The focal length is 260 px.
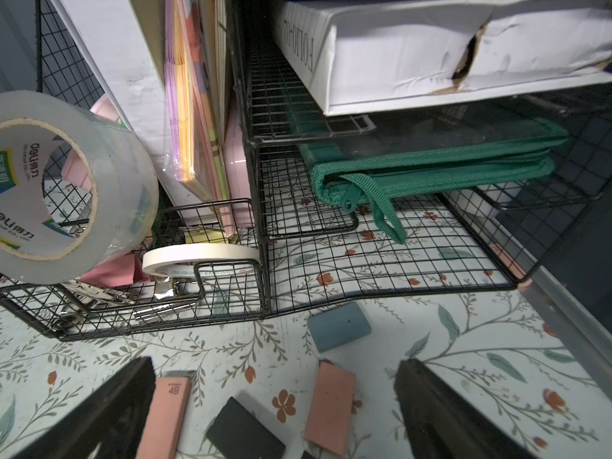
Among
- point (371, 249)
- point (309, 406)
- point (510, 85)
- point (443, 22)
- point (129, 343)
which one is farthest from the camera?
point (371, 249)

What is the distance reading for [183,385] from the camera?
0.556 ft

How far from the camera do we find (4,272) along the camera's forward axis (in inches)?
5.57

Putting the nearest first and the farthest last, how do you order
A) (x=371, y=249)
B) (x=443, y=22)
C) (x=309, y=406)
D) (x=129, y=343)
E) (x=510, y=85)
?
(x=443, y=22) → (x=510, y=85) → (x=309, y=406) → (x=129, y=343) → (x=371, y=249)

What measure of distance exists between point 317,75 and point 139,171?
0.13 metres

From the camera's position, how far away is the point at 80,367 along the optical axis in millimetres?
182

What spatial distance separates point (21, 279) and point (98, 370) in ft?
0.27

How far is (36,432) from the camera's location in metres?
0.15

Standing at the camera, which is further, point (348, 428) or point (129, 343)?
point (129, 343)

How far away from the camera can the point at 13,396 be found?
0.547ft

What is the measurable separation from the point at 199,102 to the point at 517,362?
0.901 ft

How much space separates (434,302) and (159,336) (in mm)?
231

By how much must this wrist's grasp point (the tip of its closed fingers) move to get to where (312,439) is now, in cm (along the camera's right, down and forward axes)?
(1.3, 6.7, 6.0)

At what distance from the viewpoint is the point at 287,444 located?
160 millimetres

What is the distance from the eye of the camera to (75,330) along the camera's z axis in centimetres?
19.9

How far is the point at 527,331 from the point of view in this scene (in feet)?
0.71

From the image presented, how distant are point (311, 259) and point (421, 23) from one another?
0.18 m

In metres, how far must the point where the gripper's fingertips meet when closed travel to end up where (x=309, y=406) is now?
0.10

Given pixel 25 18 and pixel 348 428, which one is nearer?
pixel 348 428

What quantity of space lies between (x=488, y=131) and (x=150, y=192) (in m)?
0.23

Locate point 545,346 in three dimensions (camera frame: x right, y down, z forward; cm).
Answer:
(17.1, 7.9, 20.8)

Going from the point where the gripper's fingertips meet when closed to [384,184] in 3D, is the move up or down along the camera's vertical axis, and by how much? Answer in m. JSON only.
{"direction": "up", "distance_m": 0.077}

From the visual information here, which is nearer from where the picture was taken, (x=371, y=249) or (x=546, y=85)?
(x=546, y=85)

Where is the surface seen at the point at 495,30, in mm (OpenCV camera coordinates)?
(89, -88, 131)

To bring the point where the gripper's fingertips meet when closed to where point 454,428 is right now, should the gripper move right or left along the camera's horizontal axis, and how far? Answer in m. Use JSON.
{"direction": "right", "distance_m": 0.048}

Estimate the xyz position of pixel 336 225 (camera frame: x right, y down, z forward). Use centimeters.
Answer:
(3.2, -0.4, 28.9)

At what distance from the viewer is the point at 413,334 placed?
8.26 inches
